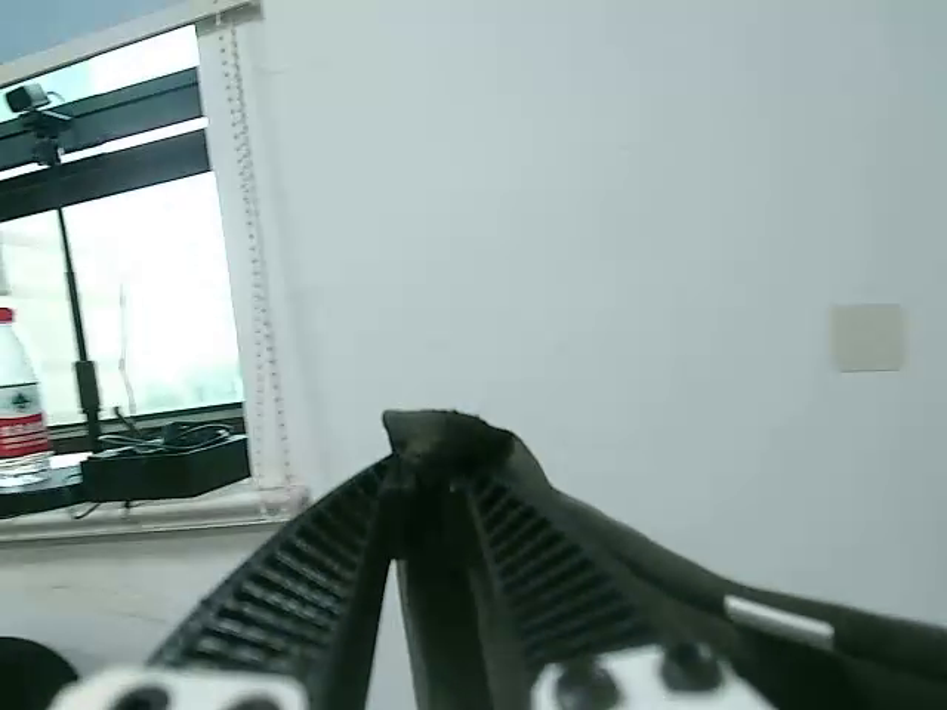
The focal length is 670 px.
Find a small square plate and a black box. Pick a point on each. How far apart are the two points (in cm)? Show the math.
Small square plate: pixel (866, 339), depth ≈ 60.2 cm
Black box: pixel (162, 471), depth ≈ 75.1 cm
Gap across the image ≈ 71.4 cm
Depth gap = 75.1 − 60.2 = 14.9 cm
Straight-line distance = √(gap across the image² + depth gap²) = √(71.4² + 14.9²) = 72.9 cm
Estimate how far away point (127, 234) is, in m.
1.05
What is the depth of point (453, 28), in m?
0.67
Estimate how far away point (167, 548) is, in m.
0.75
